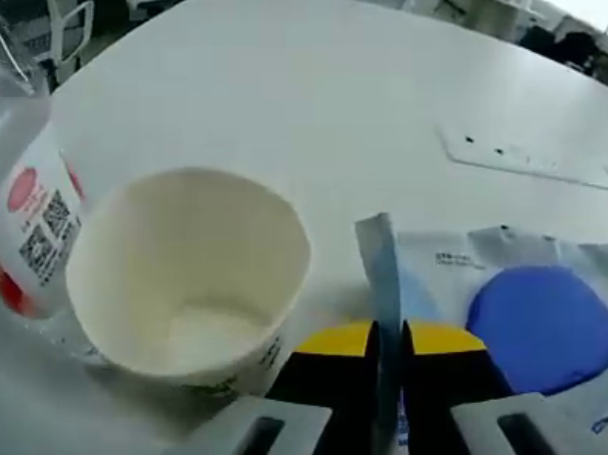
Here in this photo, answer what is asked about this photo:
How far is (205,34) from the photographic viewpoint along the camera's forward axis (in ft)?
1.312

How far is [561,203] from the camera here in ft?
0.770

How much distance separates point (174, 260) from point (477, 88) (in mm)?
435

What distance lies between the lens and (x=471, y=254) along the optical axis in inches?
6.08

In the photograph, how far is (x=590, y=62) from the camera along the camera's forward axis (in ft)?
4.865

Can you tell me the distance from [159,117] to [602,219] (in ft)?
1.444

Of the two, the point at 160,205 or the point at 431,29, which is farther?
the point at 431,29

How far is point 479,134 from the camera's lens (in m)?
0.293

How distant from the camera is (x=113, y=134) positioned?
244mm

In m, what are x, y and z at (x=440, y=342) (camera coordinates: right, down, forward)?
(0.040, 0.036, 0.089)

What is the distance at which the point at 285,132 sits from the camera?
10.29 inches

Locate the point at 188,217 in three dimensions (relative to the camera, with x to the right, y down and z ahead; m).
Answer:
(-0.043, -0.003, 0.114)

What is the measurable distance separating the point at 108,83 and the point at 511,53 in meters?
0.790

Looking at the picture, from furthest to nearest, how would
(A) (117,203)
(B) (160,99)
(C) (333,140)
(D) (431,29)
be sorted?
(D) (431,29)
(B) (160,99)
(C) (333,140)
(A) (117,203)

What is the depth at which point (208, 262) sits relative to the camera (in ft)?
0.434

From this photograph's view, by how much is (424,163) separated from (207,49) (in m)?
0.309

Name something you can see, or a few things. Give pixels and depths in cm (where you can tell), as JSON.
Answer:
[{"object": "paper cup", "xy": [187, 275], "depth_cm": 13.8}, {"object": "water bottle", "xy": [10, 212]}, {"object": "pouch", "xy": [517, 312], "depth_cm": 13.0}]

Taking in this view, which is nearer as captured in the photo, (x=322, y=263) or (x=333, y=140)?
(x=322, y=263)
